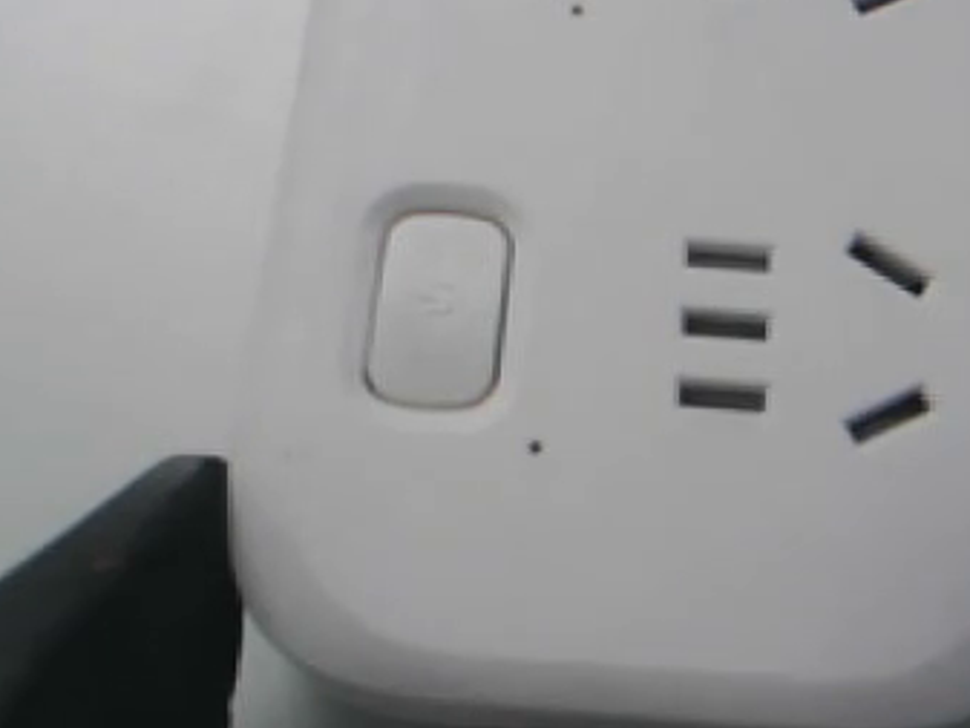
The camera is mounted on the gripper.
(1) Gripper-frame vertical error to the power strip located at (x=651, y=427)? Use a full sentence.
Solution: According to the wrist camera, the power strip sits relative to the claw's center line at 2.2 cm up.
